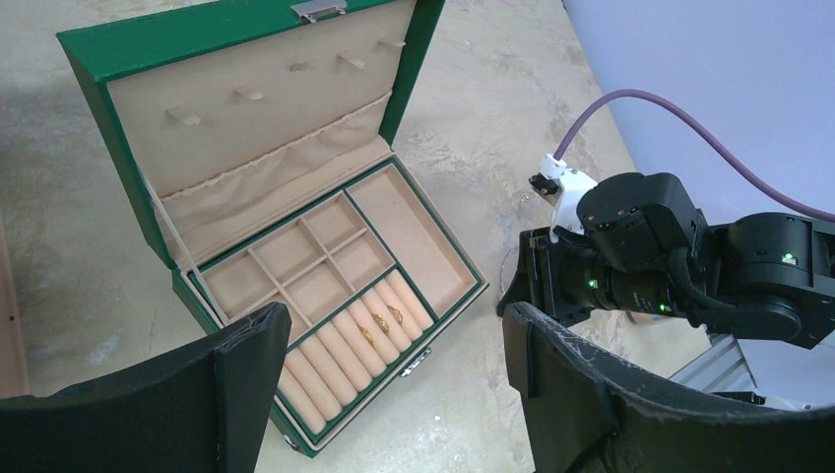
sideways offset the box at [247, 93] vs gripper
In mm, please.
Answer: 96 millimetres left
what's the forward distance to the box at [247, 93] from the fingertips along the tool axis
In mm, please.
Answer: ~150 millimetres
